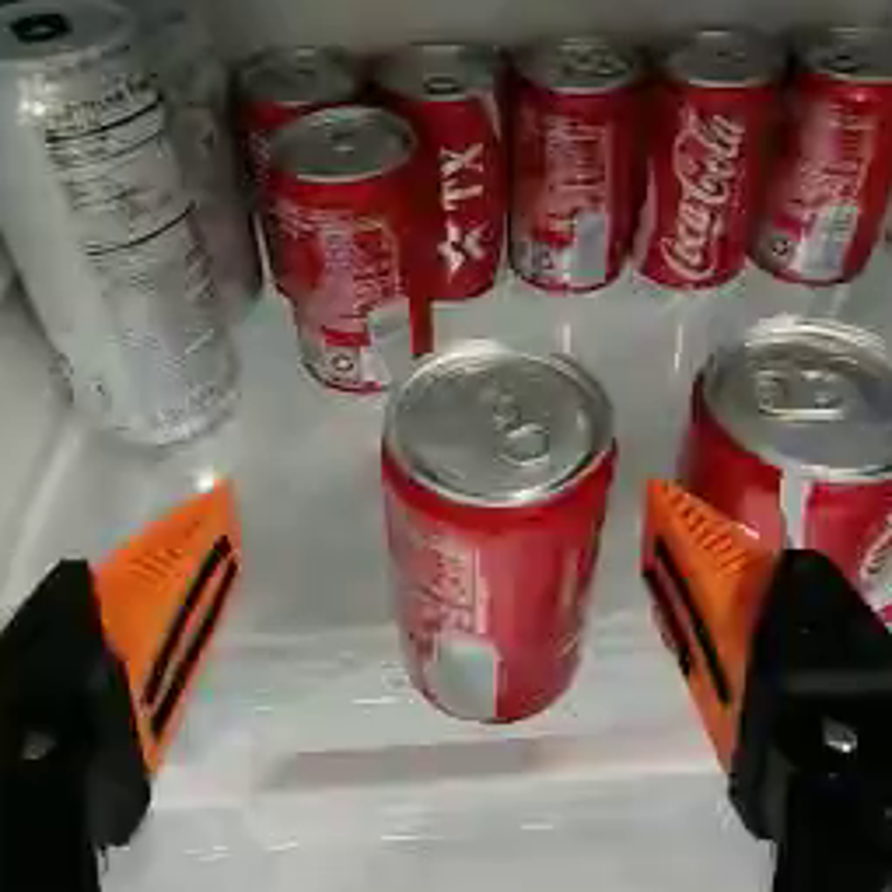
Input: which is nearer, the red can at pixel column 498, row 463 or the silver can at pixel column 54, row 99
Output: the red can
Input: how wide the red can at pixel column 498, row 463 is in centimeters? A rough figure will do.
Output: ~5 cm
Input: How about the silver can at pixel column 54, row 99, does it exceed 3 cm across? Yes or no?
Output: yes
Input: How long would the silver can at pixel column 54, row 99 be if I held it up to a ruler in centimeters? A rough figure will do.
Output: ~16 cm
